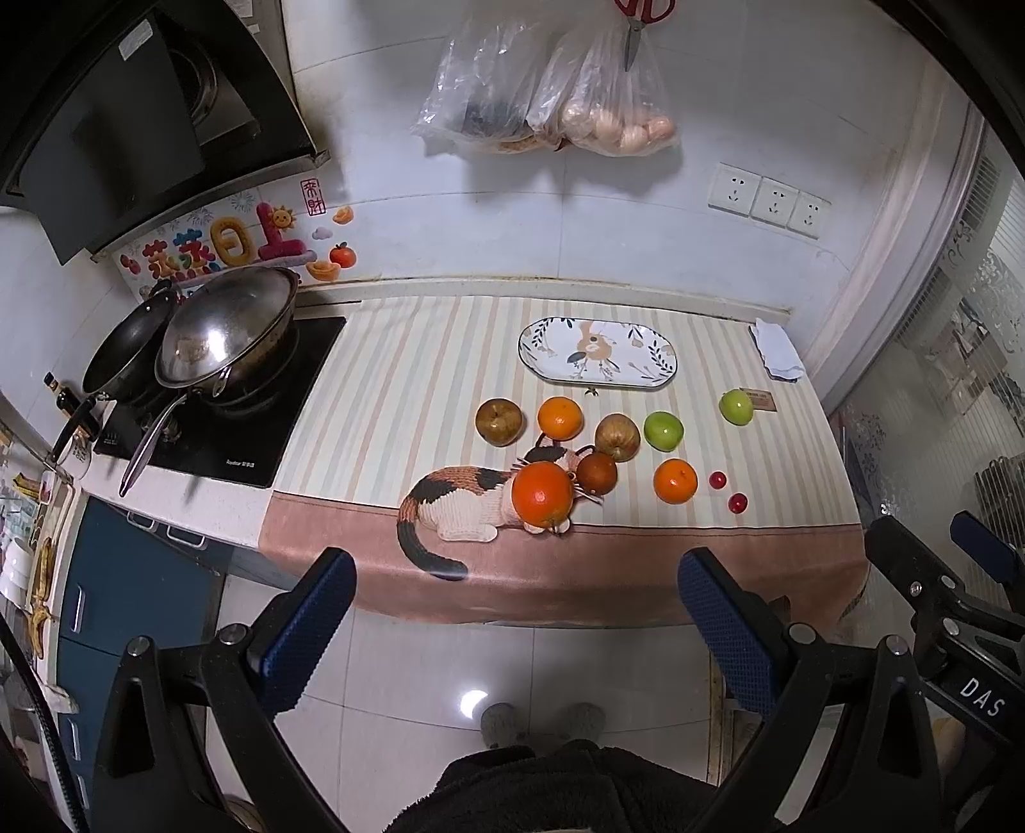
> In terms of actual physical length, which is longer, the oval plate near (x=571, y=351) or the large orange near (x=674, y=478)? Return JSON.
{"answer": "oval plate"}
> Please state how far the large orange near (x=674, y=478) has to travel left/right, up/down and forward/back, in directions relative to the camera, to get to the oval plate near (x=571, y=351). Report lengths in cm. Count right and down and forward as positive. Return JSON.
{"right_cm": -11.4, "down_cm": -20.4, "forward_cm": 18.0}
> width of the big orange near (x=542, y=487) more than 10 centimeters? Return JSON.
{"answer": false}
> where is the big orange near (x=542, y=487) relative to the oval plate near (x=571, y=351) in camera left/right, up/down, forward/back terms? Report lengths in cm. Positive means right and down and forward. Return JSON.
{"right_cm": -6.4, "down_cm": 20.7, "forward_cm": -20.7}
